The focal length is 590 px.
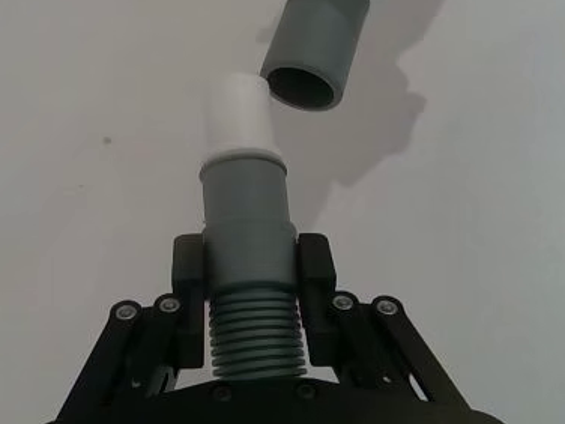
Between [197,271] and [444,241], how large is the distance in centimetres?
14.9

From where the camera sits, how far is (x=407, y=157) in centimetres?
29.1

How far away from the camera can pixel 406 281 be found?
25.7cm

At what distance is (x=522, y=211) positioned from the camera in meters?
0.27

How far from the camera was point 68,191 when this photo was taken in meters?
0.30

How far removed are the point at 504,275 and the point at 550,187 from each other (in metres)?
0.05

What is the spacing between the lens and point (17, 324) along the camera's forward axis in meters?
0.26

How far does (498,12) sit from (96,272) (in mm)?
258

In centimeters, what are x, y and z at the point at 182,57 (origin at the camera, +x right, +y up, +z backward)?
(-5.9, 9.0, -34.0)

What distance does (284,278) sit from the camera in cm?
15.0

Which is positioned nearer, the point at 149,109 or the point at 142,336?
the point at 142,336

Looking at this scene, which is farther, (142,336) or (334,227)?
(334,227)

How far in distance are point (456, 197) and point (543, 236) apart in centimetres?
3.9

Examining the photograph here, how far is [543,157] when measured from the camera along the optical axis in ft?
0.93

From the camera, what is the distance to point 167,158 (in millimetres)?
303

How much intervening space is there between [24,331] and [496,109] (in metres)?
0.25

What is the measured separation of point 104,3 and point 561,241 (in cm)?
30.1

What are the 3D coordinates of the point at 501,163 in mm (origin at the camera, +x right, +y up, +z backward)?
(102, 23, -285)

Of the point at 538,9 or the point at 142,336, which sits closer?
the point at 142,336

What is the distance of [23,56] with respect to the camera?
1.168 feet

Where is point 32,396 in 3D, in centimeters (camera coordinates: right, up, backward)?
(-10.6, -7.8, -24.4)
